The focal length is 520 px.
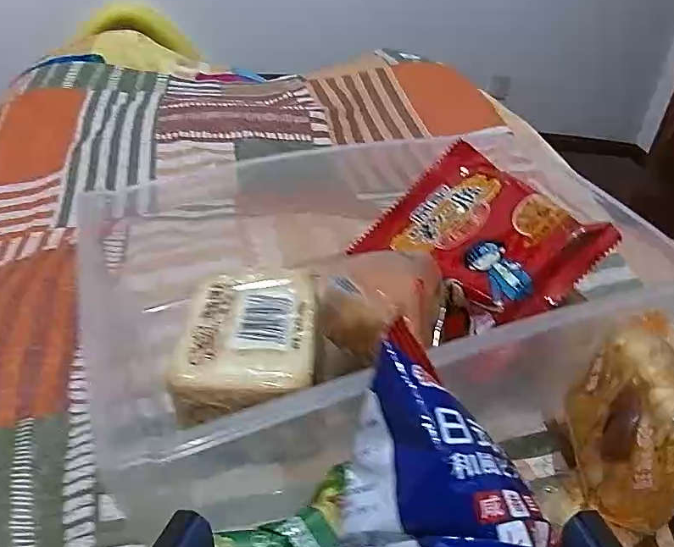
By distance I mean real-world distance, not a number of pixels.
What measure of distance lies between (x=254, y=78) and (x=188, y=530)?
81.0 cm

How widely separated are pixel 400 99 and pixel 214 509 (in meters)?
0.624

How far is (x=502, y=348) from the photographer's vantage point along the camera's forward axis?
0.155 metres

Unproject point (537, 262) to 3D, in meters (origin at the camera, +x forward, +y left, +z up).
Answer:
(0.212, -0.085, 0.007)

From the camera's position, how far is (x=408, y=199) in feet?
0.933

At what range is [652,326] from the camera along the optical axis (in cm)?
18.0

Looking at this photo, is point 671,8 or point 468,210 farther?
point 671,8

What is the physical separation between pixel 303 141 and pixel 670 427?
50.9cm

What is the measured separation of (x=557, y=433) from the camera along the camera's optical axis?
8.33 inches

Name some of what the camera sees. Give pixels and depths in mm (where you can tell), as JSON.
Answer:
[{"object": "clear plastic bin", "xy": [253, 417]}, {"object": "blue biscuit bag", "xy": [440, 501], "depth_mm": 107}, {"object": "pale wrapped cake", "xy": [245, 340], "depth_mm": 194}, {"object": "red snack bag", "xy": [491, 230], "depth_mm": 235}, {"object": "puffed rice cake pack", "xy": [643, 425], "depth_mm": 137}]

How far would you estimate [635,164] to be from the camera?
2.103m

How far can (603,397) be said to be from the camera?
168mm

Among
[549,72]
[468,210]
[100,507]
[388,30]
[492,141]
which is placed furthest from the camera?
[549,72]

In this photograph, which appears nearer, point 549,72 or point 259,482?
point 259,482

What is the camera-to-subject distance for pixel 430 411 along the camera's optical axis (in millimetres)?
119

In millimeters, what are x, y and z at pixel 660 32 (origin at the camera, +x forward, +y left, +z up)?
(1741, -1299, 1111)

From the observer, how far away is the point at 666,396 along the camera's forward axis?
5.41 inches
